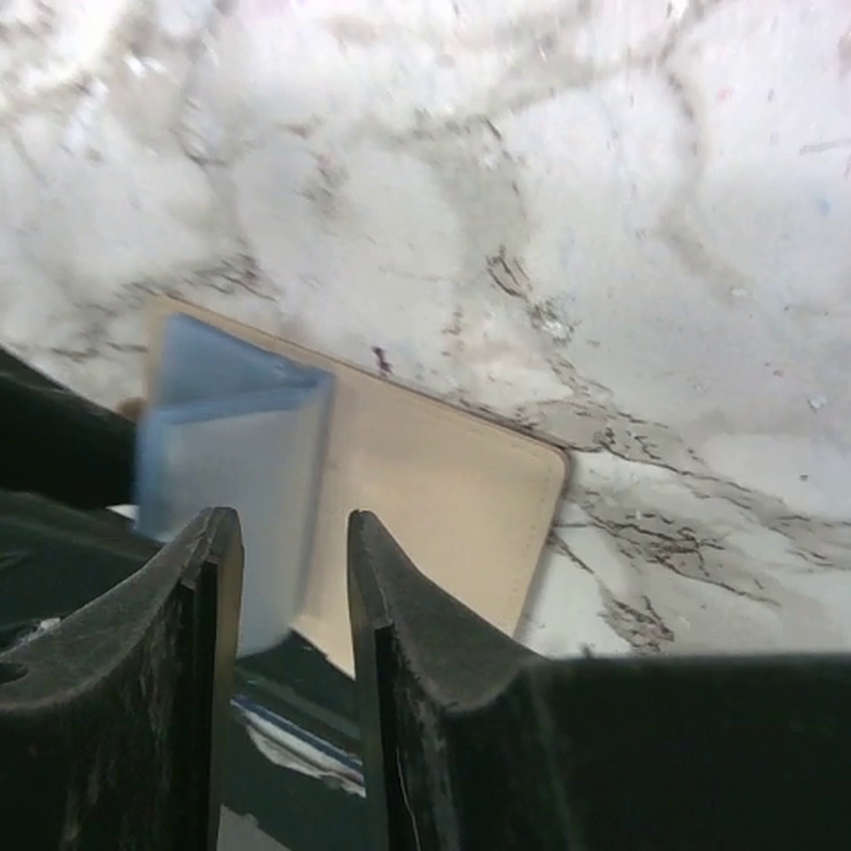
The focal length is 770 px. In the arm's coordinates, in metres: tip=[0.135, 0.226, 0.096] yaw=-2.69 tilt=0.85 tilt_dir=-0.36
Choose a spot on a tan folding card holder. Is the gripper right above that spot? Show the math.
Tan folding card holder: pixel (456, 479)
Where the gripper would land: (489, 425)
Offset right in the picture ≈ -0.010 m
Offset up in the picture ≈ -0.018 m
Picture right, in the arm's axes = (cos(yaw), sin(yaw)) = (cos(-2.69), sin(-2.69)) = (-0.900, -0.436)
Picture up, in the arm's axes = (-sin(yaw), cos(yaw)) = (0.436, -0.900)
Move = offset right × picture right + offset up × picture up = -0.010 × (-0.900, -0.436) + (-0.018) × (0.436, -0.900) = (0.001, 0.021) m
Target = tip + move = (0.135, 0.226) + (0.001, 0.021) = (0.136, 0.247) m
Distance to move = √(0.001² + 0.021²) = 0.021 m
Lined up (within 0.02 m)? 0.021 ≥ 0.02, so no
